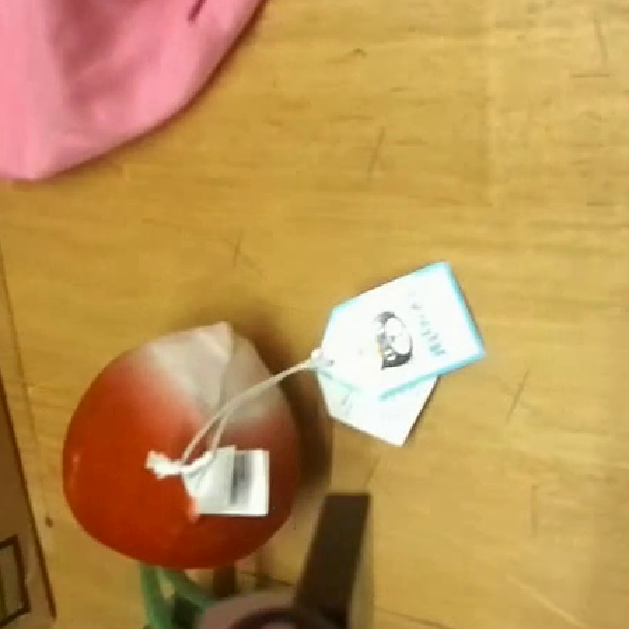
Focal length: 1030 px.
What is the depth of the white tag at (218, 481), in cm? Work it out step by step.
Physical size ≈ 2.6 cm
Edges: (184, 481), (269, 481)
Size in the image = 269 - 184 = 85 px
Depth = focal length * physical size / size in the image = 1030 * 2.6 / 85 = 31.5 cm
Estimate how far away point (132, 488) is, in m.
0.31
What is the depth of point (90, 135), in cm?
34.5
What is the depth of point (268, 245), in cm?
34.7
